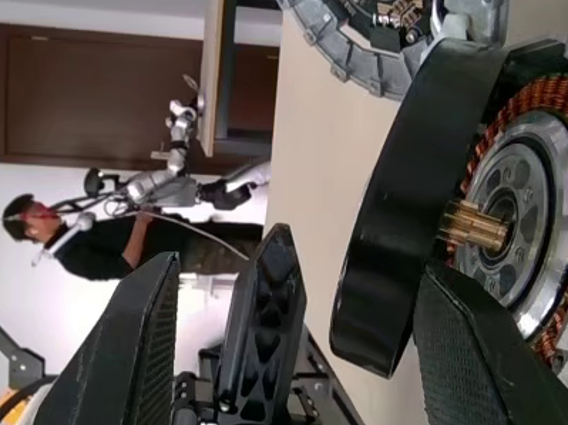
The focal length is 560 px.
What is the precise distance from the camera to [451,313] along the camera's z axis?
0.085 m

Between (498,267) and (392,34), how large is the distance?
0.078 metres

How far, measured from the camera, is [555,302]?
0.379ft

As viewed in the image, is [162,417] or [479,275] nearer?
[162,417]

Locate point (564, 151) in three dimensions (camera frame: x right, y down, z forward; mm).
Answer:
(59, -13, 121)

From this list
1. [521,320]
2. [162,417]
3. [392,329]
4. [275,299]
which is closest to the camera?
[162,417]

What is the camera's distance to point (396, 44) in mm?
173

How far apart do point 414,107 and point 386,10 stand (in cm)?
6.5

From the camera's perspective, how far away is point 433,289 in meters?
0.093

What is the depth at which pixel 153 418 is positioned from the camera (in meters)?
0.071

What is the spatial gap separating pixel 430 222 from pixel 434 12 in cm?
7.7

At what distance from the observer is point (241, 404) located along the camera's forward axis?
0.207 metres

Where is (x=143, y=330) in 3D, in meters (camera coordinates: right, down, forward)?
(-0.019, 0.016, 0.075)

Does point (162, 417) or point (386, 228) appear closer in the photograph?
point (162, 417)

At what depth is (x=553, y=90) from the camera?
12.7cm

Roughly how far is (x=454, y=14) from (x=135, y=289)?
115mm

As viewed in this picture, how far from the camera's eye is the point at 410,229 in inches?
4.15

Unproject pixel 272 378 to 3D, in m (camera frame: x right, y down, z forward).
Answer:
(-0.005, 0.061, 0.208)

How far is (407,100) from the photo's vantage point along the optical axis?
117 millimetres

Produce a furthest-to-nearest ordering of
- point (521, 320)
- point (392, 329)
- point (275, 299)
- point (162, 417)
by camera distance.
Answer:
point (275, 299)
point (521, 320)
point (392, 329)
point (162, 417)

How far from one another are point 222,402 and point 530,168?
0.139 meters

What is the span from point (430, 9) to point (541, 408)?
119 millimetres
